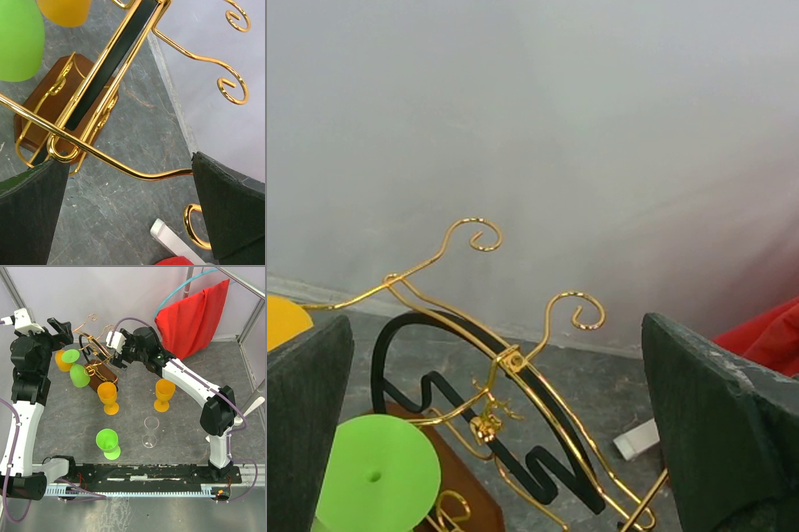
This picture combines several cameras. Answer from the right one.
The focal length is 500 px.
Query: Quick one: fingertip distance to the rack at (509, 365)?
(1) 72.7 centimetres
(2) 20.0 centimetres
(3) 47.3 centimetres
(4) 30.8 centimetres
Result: (2)
